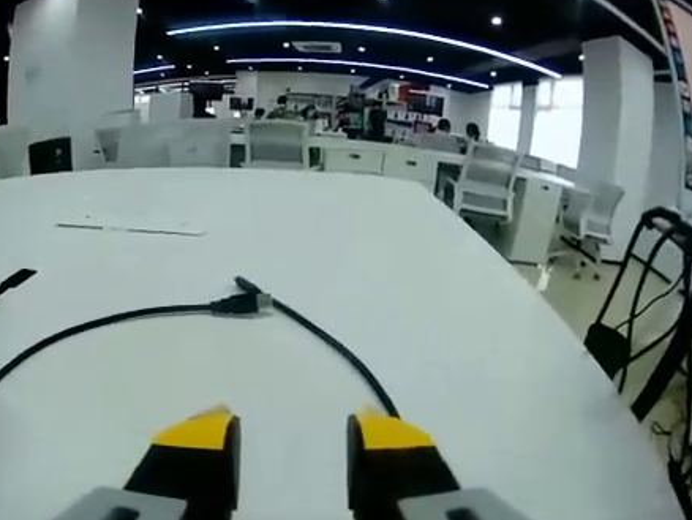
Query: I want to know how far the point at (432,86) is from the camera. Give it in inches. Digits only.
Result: 229.1
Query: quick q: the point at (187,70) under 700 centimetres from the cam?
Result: Yes
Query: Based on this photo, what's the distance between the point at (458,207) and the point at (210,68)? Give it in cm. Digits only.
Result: 525.1
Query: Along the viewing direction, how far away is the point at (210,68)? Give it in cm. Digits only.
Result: 503.9
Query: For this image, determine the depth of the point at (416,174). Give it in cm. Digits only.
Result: 238.5
